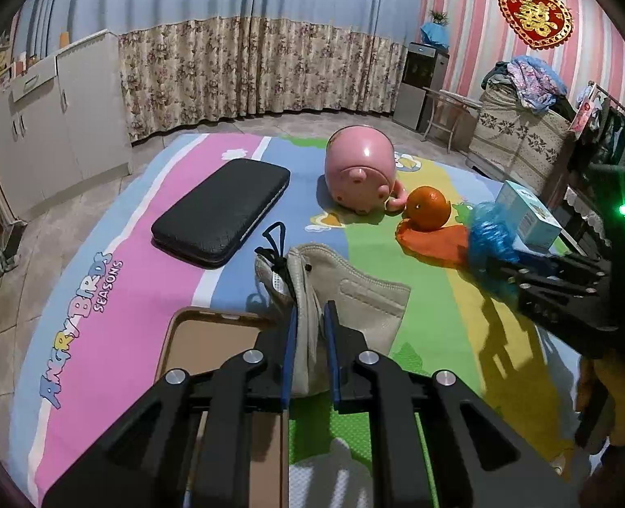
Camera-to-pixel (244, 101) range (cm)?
182.2 cm
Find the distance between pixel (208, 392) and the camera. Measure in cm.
6.2 cm
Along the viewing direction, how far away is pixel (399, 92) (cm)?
231.4 cm
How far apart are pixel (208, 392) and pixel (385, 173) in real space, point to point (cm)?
22.0 cm
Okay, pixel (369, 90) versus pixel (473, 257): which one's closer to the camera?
Pixel (473, 257)
